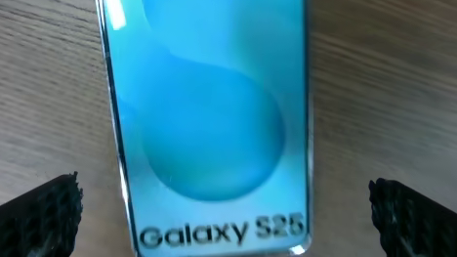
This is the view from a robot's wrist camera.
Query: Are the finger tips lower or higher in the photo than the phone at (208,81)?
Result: The finger tips are lower in the photo.
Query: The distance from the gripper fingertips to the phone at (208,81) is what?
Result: 3.8 cm from the fingertips.
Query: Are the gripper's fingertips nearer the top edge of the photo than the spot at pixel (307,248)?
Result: Yes.
